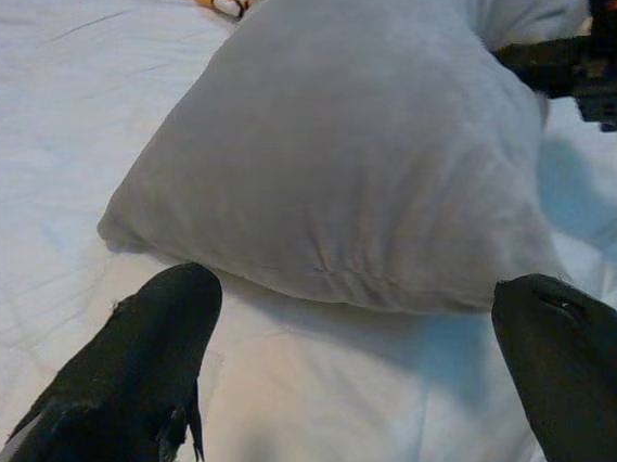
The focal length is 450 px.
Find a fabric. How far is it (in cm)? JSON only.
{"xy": [346, 163], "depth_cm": 18.5}
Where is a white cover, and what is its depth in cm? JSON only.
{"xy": [341, 409], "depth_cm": 23.2}
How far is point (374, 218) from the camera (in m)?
0.18
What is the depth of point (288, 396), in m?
0.23
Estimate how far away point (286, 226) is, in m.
0.20
